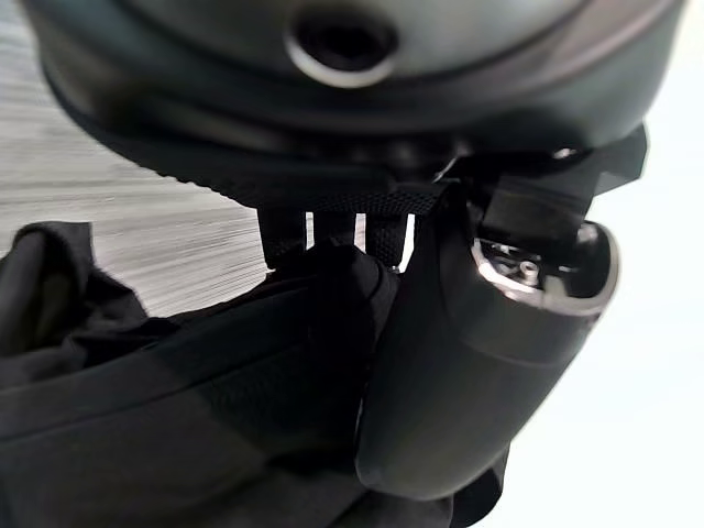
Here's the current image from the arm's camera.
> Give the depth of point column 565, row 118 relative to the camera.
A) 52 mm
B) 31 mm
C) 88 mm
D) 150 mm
A)
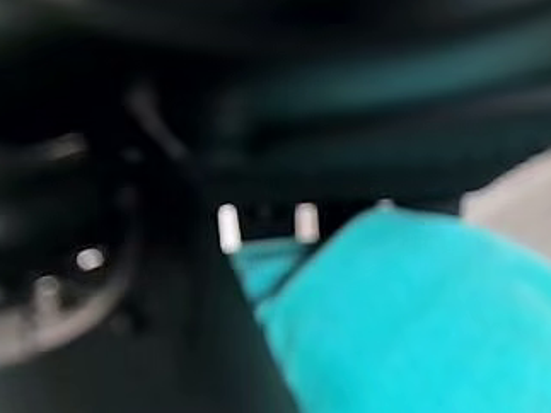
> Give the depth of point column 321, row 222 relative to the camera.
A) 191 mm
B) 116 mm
B)
